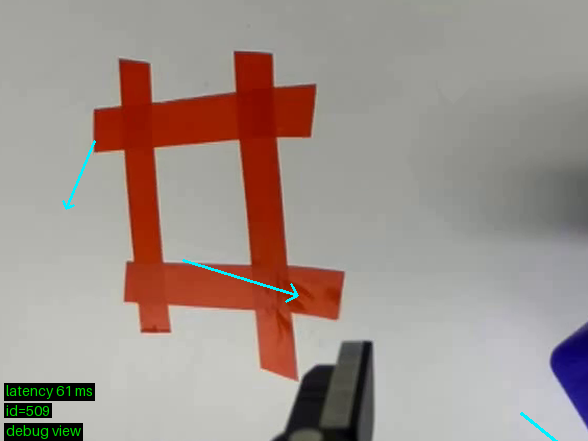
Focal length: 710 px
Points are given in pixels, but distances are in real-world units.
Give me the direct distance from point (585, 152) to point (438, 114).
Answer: roughly 2.0 inches
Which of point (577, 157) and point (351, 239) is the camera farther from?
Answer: point (351, 239)
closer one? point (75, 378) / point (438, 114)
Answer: point (438, 114)
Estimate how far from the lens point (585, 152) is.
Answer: roughly 7.9 inches
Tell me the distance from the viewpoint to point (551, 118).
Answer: roughly 8.2 inches
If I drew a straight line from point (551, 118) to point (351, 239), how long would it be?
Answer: roughly 3.3 inches
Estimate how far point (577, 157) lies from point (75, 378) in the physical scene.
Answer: roughly 10.4 inches
